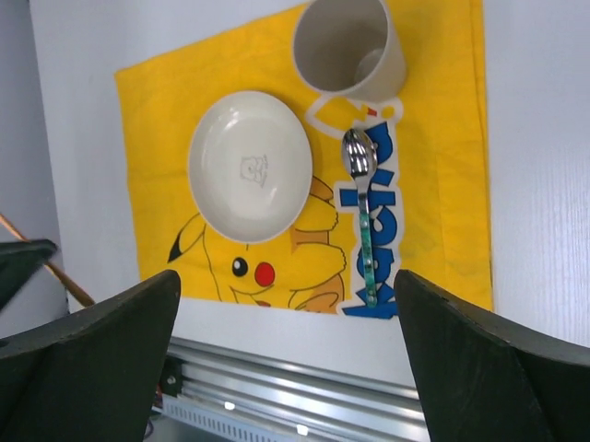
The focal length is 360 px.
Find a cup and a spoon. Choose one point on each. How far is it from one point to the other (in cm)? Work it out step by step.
Cup: at (347, 48), depth ≈ 37.0 cm
Spoon: at (359, 152), depth ≈ 40.4 cm
Gap in the image plane ≈ 10.3 cm
Depth gap = 40.4 − 37.0 = 3.4 cm
Distance = √(gap in the image plane² + depth gap²) = √(10.3² + 3.4²) = 10.8 cm
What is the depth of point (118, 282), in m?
0.680
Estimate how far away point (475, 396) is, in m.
0.085
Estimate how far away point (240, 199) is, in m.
0.513
